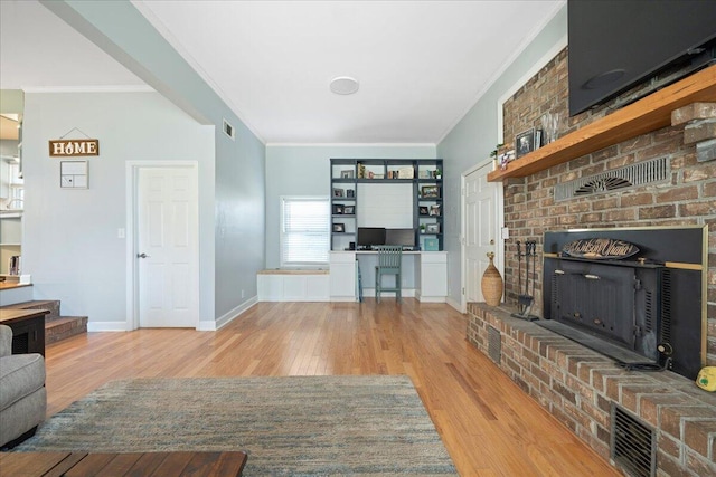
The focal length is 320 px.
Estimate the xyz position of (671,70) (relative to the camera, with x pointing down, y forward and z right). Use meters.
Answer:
(-0.83, 1.61, 1.56)

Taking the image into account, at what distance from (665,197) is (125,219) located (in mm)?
4926

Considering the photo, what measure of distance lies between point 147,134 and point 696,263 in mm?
4970

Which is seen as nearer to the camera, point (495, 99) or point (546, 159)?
point (546, 159)

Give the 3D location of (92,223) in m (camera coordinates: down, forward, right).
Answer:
(-0.18, 3.90, -3.20)

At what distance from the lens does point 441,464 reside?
1497 mm

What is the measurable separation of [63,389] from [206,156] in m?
2.64

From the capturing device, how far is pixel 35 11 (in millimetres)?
2535

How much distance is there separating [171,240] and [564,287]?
4.17 metres

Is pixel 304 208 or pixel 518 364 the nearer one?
pixel 518 364

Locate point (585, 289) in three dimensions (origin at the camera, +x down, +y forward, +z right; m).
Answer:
(0.34, 2.16, 1.52)

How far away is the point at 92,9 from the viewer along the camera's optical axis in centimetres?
204

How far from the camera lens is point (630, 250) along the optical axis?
1.77m

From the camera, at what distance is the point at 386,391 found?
7.27 ft

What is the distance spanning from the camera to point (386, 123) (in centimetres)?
500

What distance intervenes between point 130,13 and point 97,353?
2.96m

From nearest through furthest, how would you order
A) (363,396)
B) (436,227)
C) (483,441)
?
(483,441)
(363,396)
(436,227)

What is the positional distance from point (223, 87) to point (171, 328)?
9.79 ft

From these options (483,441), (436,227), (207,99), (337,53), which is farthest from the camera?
(436,227)

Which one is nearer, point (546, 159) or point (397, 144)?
point (546, 159)

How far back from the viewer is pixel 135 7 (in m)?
2.44

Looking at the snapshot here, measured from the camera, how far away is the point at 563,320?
94.4 inches

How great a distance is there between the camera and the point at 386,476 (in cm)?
142
